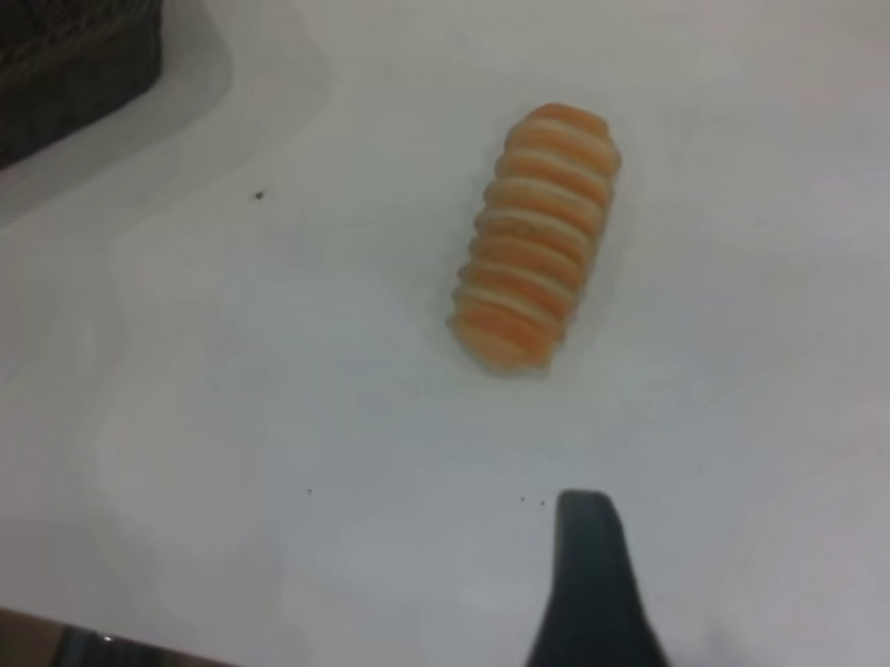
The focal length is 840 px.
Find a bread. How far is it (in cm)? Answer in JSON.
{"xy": [536, 257], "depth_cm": 41.2}
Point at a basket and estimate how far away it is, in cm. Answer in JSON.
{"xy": [77, 63], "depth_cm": 46.5}
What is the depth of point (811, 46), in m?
0.486
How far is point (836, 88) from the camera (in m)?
0.475
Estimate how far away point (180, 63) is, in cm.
52.3
